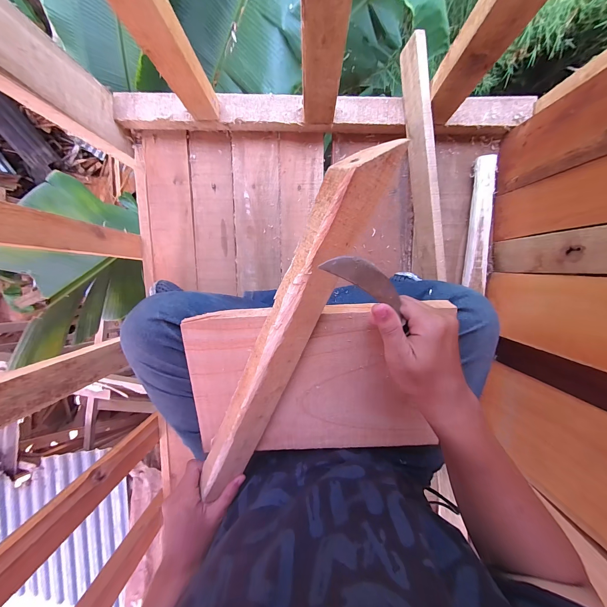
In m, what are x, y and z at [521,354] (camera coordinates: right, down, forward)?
(0.402, 0.094, 0.497)

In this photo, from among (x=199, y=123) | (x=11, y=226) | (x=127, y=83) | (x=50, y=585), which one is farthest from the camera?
(x=50, y=585)

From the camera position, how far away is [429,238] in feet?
1.532

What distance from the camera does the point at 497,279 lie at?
1.721 feet

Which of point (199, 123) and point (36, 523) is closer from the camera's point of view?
point (36, 523)

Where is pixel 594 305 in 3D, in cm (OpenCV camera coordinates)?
(38.0, 0.3, 35.3)

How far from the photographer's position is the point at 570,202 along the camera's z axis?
0.377 meters

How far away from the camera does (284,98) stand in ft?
1.573

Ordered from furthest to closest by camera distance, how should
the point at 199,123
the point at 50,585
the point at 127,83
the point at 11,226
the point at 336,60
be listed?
the point at 50,585 → the point at 127,83 → the point at 199,123 → the point at 336,60 → the point at 11,226

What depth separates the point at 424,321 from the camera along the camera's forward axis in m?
0.231

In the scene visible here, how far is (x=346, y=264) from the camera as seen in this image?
0.195m

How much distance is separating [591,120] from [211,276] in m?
0.625

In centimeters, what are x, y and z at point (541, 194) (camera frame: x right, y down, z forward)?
(36.8, -16.9, 41.9)

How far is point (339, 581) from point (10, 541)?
0.415 meters

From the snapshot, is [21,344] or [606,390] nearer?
[606,390]

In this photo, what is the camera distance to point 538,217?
1.412 feet

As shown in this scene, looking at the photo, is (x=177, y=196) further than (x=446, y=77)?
Yes

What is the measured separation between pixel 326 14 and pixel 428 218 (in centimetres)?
30.1

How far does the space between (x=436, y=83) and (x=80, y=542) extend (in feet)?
8.079

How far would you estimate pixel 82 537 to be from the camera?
4.991ft

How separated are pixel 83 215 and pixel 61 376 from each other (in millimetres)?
787

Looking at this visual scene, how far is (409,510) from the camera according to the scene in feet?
0.878

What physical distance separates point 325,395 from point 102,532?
203.3 cm
